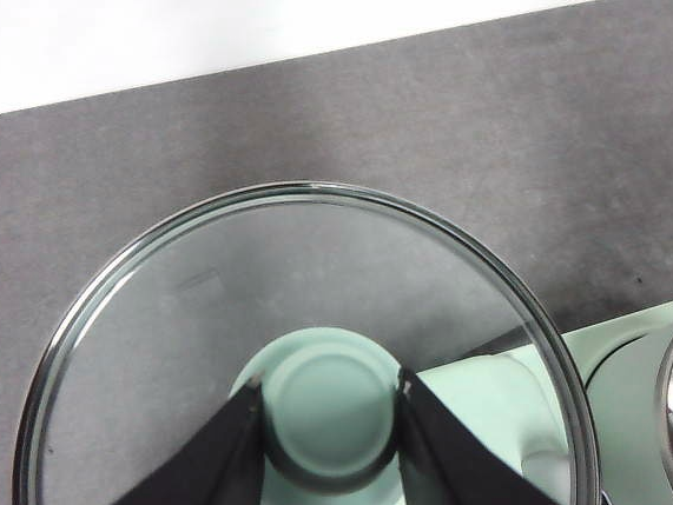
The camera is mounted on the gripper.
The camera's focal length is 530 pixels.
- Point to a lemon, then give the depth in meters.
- This image doesn't seem to have a lemon in it.
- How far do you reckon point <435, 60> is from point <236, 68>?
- Estimated: 0.187 m.
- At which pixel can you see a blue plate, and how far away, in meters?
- I can't answer that: there isn't a blue plate in the photo.
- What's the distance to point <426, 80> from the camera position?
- Point <426, 80> sits about 0.503 m away.
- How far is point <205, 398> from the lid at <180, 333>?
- My estimate is 0.051 m.
